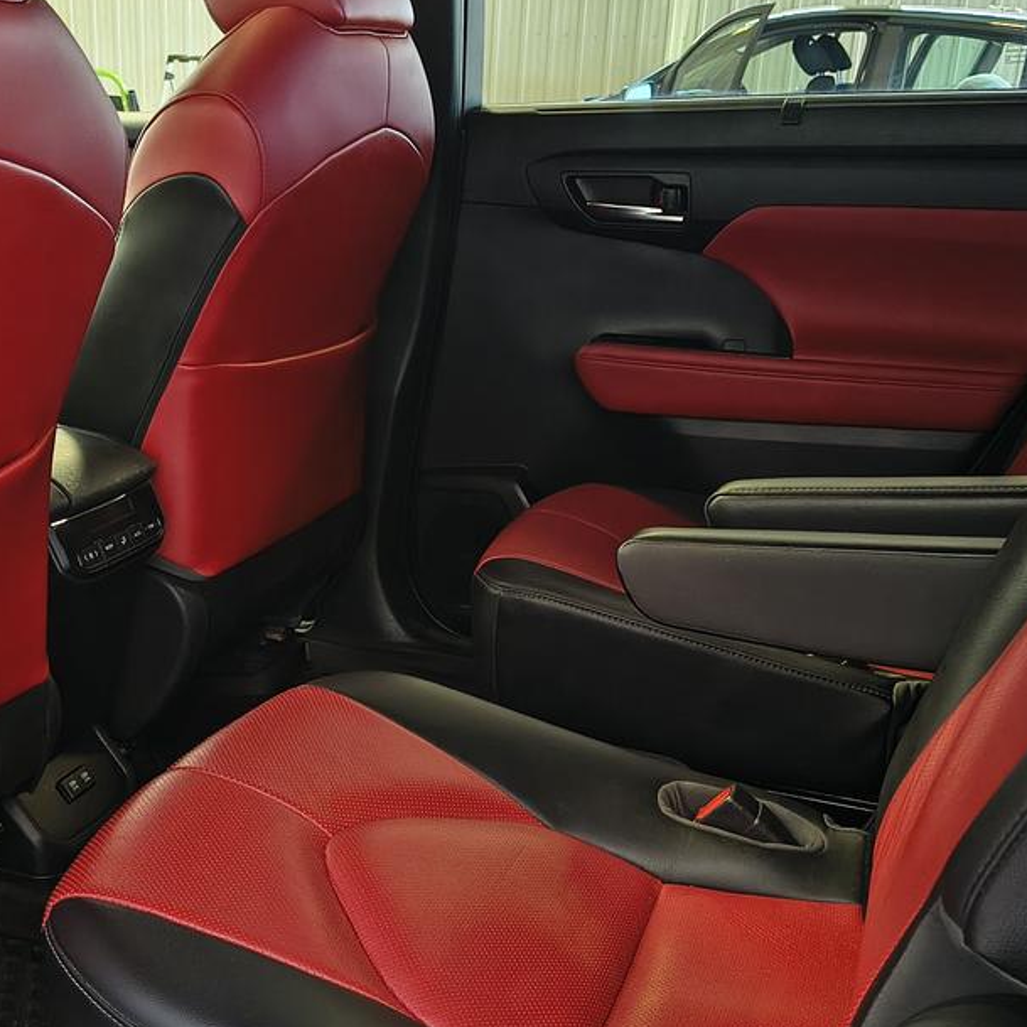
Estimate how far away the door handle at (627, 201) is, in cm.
195.9
